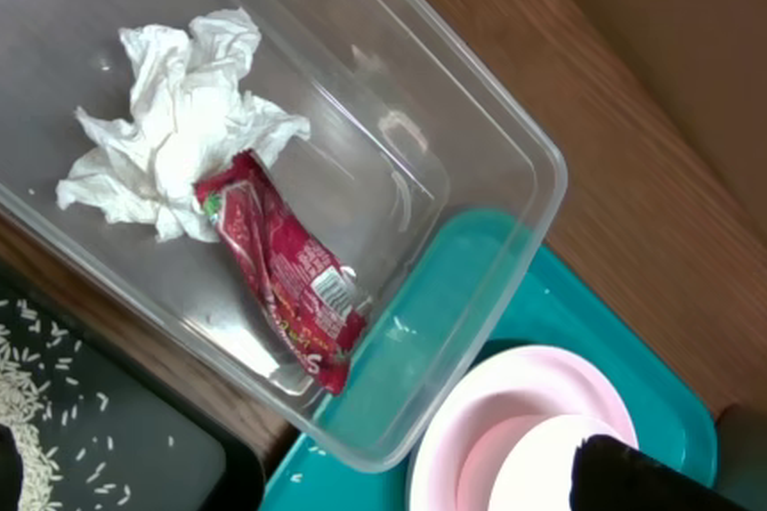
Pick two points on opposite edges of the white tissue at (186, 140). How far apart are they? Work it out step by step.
Real size: about 12.2 cm
Endpoints: (158, 229), (229, 11)
Size in the image = sqrt((229 - 158)^2 + (229 - 11)^2) = 229 px
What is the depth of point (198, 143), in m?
0.276
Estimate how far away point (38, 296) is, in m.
0.294
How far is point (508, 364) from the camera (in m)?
0.374
